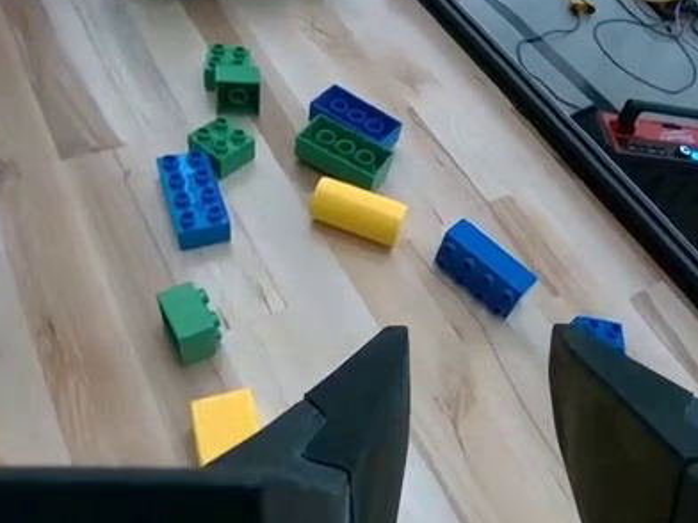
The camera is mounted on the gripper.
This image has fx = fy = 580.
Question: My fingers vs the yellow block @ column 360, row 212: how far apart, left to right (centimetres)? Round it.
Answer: 5 centimetres to the left

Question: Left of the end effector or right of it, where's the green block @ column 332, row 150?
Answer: left

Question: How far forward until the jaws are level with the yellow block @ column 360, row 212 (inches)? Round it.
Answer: ~11 inches

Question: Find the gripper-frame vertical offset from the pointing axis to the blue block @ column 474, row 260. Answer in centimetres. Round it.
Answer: 8 centimetres down

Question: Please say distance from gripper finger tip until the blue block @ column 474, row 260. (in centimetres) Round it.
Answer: ~27 centimetres

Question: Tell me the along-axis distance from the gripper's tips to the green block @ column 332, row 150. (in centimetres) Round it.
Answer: ~32 centimetres

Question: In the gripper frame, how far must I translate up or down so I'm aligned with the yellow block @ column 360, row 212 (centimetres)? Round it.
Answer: 5 centimetres down

